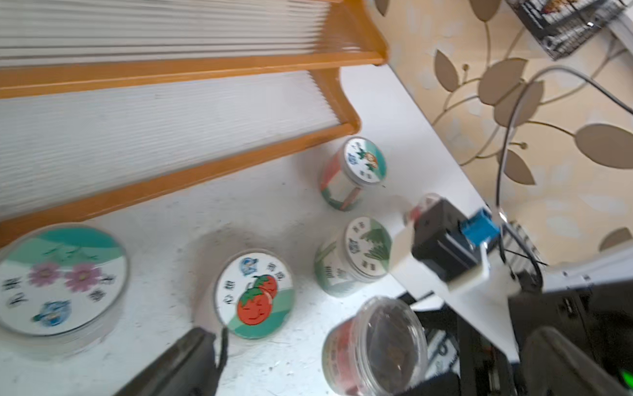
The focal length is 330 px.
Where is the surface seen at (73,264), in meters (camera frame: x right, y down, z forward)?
(-0.183, 0.045, 0.297)

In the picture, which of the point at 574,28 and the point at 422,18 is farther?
the point at 422,18

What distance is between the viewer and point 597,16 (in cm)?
47.8

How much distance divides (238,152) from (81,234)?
22.7cm

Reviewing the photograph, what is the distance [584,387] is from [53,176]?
0.47 meters

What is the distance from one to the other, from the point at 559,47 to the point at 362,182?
1.386ft

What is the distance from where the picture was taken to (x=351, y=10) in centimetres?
52.3

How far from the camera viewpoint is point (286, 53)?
40.8cm

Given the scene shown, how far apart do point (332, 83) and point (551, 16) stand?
1.340 feet

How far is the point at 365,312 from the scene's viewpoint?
0.26 metres

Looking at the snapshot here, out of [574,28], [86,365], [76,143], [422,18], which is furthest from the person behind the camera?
[422,18]

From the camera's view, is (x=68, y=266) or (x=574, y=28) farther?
(x=574, y=28)

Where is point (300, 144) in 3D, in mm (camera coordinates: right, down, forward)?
(-21, -84, 540)

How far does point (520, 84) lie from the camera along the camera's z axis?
663mm

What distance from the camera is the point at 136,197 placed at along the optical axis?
0.41 meters

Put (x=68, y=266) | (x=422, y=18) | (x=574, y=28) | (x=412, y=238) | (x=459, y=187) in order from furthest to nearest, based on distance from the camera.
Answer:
(x=422, y=18) → (x=459, y=187) → (x=574, y=28) → (x=68, y=266) → (x=412, y=238)

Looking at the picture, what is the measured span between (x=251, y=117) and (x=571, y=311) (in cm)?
47.7

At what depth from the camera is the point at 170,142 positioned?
0.47 meters

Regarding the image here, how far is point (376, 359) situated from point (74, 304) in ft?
0.74

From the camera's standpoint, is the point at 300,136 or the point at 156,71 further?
the point at 300,136

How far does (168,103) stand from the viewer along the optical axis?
48.7 centimetres

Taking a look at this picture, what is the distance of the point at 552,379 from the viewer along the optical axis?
0.08m

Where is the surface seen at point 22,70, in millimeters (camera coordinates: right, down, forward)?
(-201, -85, 260)
